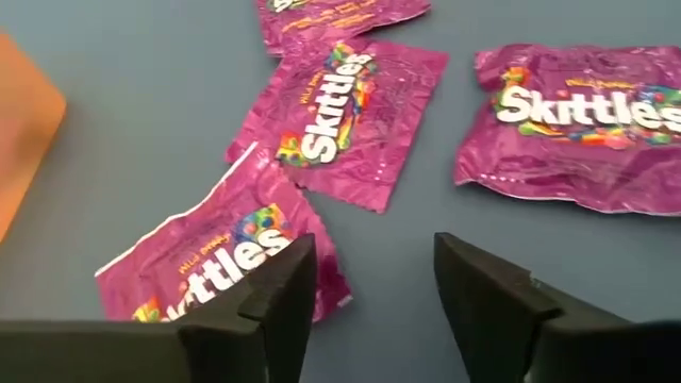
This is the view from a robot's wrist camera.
the magenta packet at column 334, row 116 L-R distance from jaws (cm; positive means right): -1.4
lateral and vertical fingertip move to the orange bin at column 32, row 100 (cm; count right and down as positive): [-16.0, -4.2]
fingers-to-magenta packet at column 334, row 116 vertical offset, gripper frame (cm; count down as positive): -3.7
